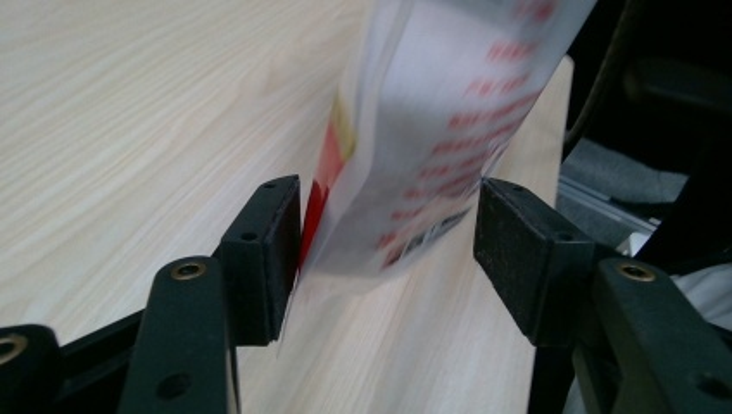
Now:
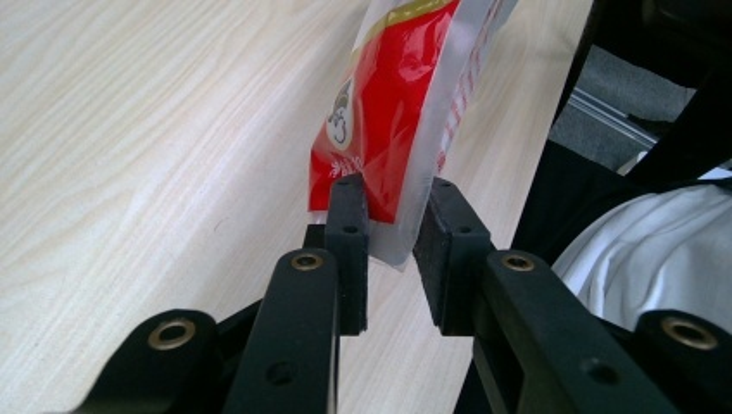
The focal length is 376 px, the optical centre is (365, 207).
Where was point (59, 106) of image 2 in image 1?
out of view
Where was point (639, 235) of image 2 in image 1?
hidden
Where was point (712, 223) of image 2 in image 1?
out of view
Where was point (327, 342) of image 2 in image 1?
on the gripper
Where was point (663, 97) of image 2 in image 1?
[639, 180]
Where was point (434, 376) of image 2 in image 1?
out of view
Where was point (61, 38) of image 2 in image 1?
out of view
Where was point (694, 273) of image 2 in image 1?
out of view
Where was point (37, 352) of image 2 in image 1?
out of view
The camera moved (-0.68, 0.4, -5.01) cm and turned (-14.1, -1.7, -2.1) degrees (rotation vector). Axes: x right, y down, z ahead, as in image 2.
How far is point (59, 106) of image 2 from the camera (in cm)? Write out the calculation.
Match in image 1: out of view, so can't triangulate
Depth ≈ 24.9 cm
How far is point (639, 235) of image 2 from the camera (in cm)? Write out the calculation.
Match in image 1: hidden, so can't triangulate
Depth ≈ 32.7 cm
